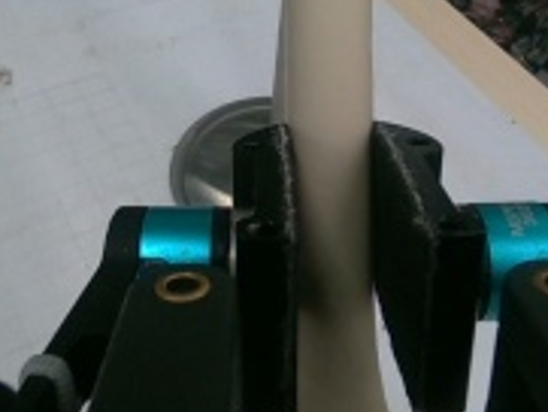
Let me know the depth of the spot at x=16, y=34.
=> ~53.3 centimeters
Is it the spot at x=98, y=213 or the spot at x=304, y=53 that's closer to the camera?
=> the spot at x=304, y=53
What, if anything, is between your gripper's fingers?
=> A smooth, cream-coloured, upright object is between my gripper's fingers.
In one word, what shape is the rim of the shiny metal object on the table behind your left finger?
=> Round
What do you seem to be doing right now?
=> Grasping a pale upright object
